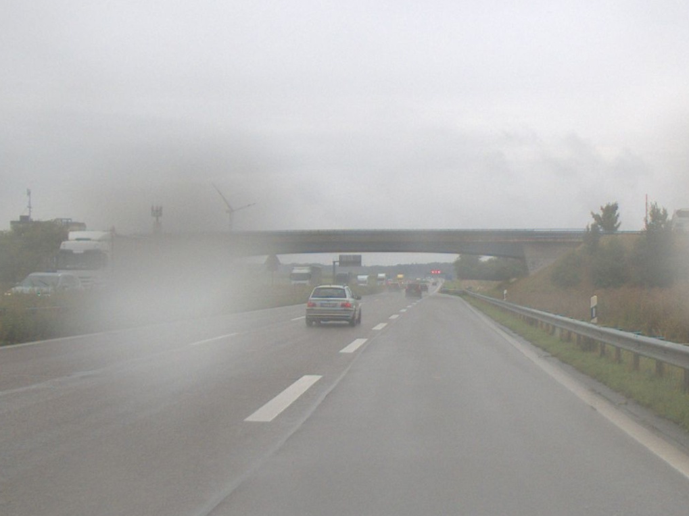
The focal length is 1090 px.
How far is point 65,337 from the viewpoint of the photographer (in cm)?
2986

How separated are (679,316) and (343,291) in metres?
11.8

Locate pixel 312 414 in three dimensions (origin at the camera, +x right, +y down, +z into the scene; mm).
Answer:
(-365, 1765, 12944)

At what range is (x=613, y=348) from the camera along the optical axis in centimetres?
2324

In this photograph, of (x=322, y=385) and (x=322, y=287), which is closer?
(x=322, y=385)

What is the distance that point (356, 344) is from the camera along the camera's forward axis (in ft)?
89.4

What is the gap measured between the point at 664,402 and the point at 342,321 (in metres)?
23.8

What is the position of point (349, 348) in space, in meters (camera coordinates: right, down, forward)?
(0.12, 2.06, 25.95)

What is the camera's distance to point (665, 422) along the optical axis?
1239 cm

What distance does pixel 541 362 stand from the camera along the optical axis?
910 inches

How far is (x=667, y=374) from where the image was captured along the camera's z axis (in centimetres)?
1702

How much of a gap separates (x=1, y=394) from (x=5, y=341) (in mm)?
11736

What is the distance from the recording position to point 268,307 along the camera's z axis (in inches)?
2521

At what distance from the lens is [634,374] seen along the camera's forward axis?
17.8 m

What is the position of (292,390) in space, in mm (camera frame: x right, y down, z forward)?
(-726, 1803, 15611)

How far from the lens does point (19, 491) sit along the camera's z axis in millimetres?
8128

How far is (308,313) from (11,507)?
2961 cm

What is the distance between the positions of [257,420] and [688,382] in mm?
6555

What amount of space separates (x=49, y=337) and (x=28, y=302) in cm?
147
